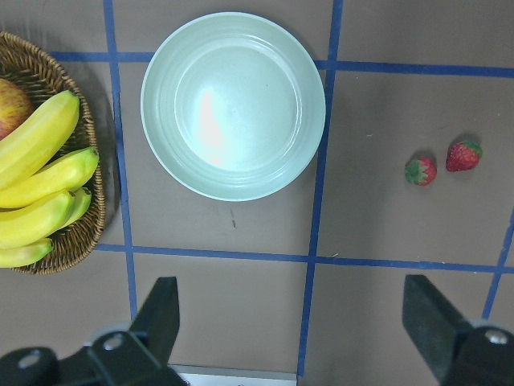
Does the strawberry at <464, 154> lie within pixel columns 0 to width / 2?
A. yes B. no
B

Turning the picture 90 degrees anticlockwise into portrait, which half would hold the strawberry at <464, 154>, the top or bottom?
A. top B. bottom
A

